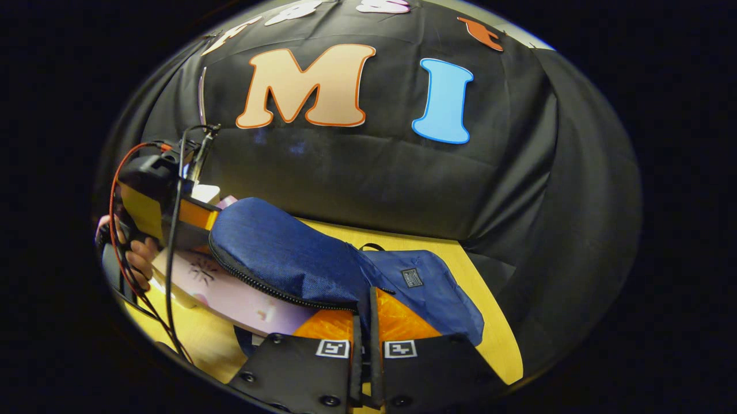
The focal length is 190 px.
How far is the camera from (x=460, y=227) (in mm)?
564

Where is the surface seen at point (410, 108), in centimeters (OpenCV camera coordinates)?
(10.1, -29.7, 39.2)

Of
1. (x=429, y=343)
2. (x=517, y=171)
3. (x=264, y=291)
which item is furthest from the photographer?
(x=517, y=171)

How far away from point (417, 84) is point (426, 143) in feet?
0.617

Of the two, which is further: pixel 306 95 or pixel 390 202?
pixel 390 202

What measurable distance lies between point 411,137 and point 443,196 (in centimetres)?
21.5

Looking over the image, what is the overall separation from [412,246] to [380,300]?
17.48 inches

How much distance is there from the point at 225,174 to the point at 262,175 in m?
0.186

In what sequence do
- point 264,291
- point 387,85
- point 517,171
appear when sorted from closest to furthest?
point 264,291 → point 387,85 → point 517,171

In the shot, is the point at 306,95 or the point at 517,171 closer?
the point at 306,95

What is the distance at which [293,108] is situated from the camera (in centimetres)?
38.4

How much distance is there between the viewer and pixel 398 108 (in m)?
0.392

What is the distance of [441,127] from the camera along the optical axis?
412 millimetres

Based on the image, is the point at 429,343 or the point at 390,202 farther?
the point at 390,202

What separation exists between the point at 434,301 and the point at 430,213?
1.104 ft

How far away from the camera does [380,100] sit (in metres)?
0.383

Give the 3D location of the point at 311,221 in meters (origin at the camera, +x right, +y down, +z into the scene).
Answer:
(-0.192, 0.032, 0.576)

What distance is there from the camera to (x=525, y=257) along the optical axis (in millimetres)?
535

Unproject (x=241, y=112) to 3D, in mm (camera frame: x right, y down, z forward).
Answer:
(-387, -339, 373)

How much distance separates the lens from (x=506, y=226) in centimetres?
54.3

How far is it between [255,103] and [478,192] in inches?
28.54

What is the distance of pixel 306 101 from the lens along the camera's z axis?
14.81 inches

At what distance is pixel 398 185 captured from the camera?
50.0cm
